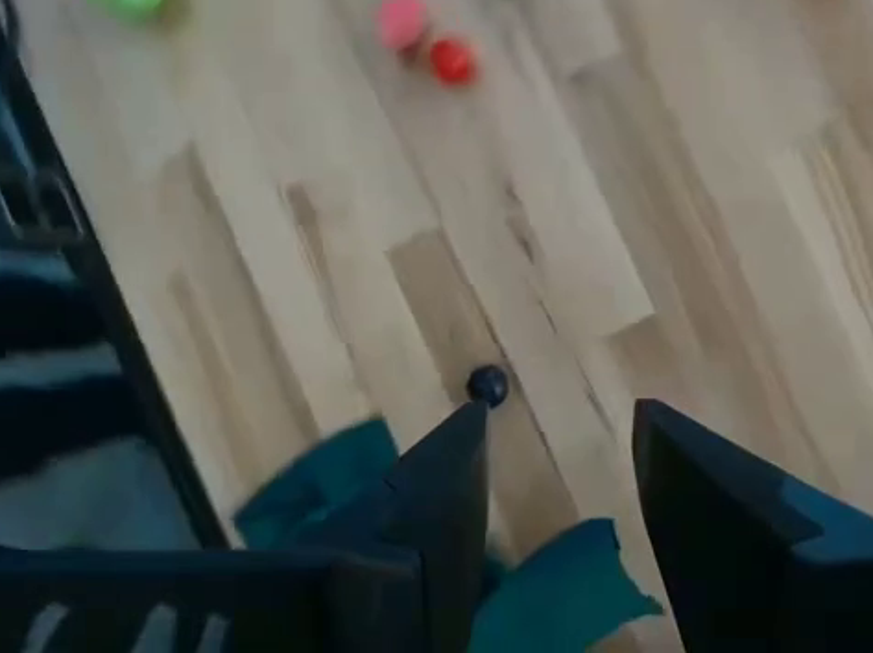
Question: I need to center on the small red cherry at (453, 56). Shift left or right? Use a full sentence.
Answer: The lateral correction needed for the small red cherry at (453, 56) is to the left.

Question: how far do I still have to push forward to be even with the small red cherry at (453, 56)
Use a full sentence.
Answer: The remaining forward travel before the fingers are even with the small red cherry at (453, 56) is 0.279m.

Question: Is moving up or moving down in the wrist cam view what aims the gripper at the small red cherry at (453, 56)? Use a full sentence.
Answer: To line up on the small red cherry at (453, 56), the camera view shows the gripper should go up.

